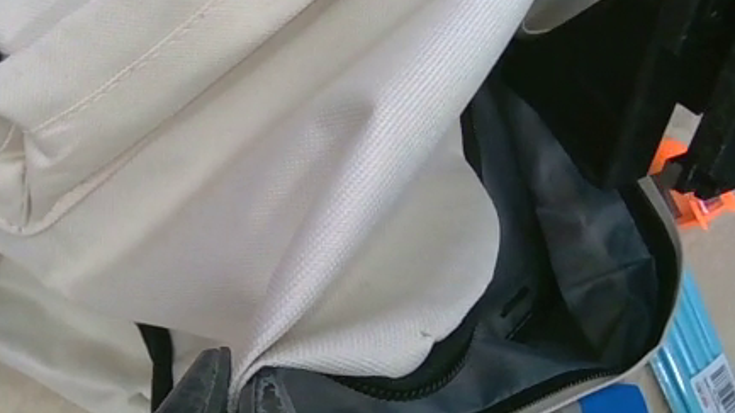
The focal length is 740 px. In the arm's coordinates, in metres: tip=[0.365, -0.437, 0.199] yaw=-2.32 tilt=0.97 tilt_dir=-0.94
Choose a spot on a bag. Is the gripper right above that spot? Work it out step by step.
Bag: pixel (68, 73)
Spot straight below the gripper: (158, 345)
Error right in the picture ≈ -0.036 m
Error up in the picture ≈ 0.072 m
Picture right, in the arm's axes = (cos(yaw), sin(yaw)) = (cos(-2.32), sin(-2.32)) = (-0.681, -0.732)
Picture up, in the arm's axes = (-sin(yaw), cos(yaw)) = (0.732, -0.681)
Move = error right * picture right + error up * picture up = -0.036 * (-0.681, -0.732) + 0.072 * (0.732, -0.681) = (0.077, -0.023) m
New position = tip + move = (0.365, -0.437) + (0.077, -0.023) = (0.442, -0.460) m
Length of the move = sqrt(0.077^2 + (-0.023)^2) = 0.080 m
Lined up (within 0.02 m)? 0.080 >= 0.02, so no
